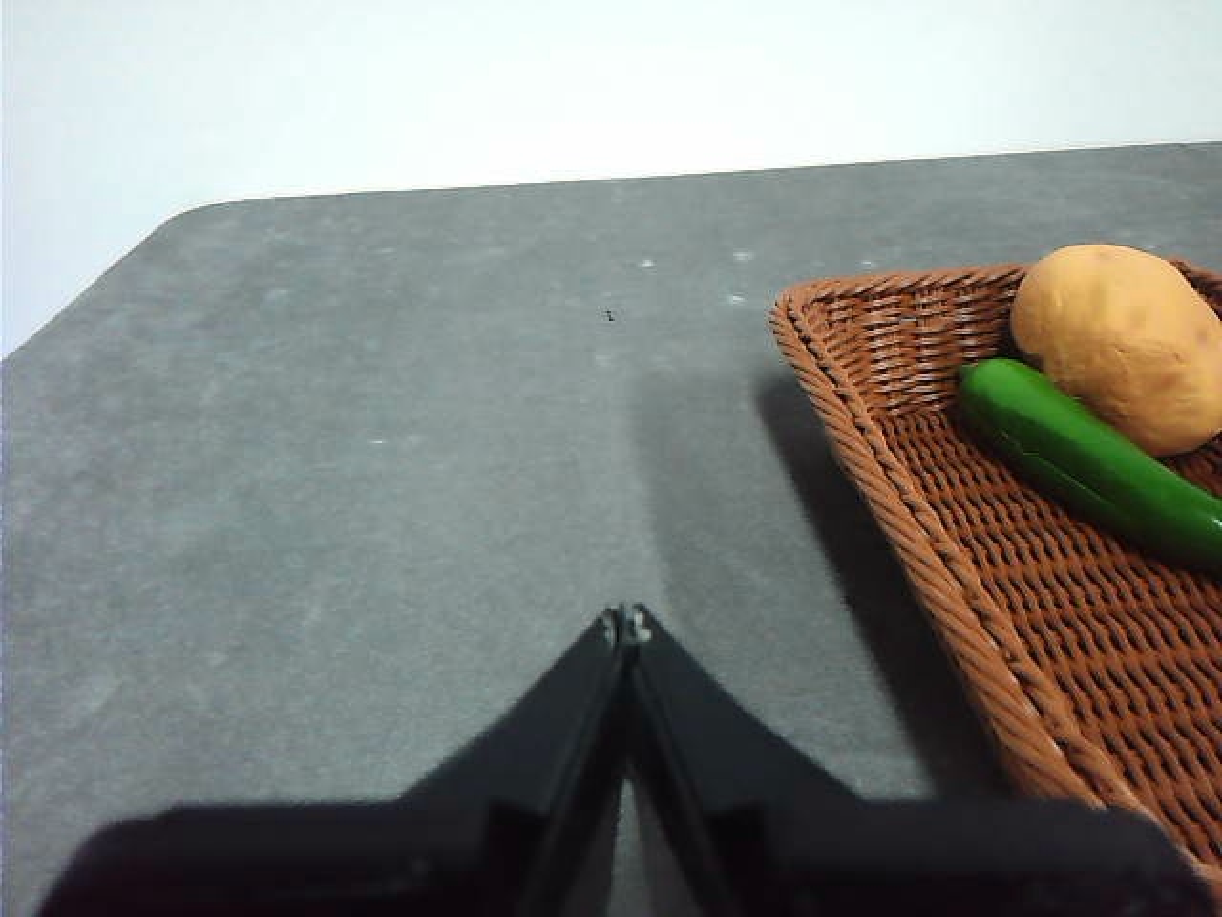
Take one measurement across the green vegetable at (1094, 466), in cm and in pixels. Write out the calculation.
True size ≈ 2.9 cm
Opposite edges: (1069, 503), (1117, 433)
Size in the image = √((1117 − 1069)² + (503 − 433)²) = 85 px
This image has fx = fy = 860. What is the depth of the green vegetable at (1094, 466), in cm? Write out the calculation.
Distance = focal length × true size ÷ size in the image = 860 × 2.9 ÷ 85 = 29.3 cm
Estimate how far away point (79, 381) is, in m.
0.47
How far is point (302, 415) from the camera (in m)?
0.42
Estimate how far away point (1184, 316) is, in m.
0.32
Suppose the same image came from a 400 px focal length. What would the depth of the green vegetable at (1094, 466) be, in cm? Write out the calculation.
Distance = focal length × true size ÷ size in the image = 400 × 2.9 ÷ 85 = 13.6 cm
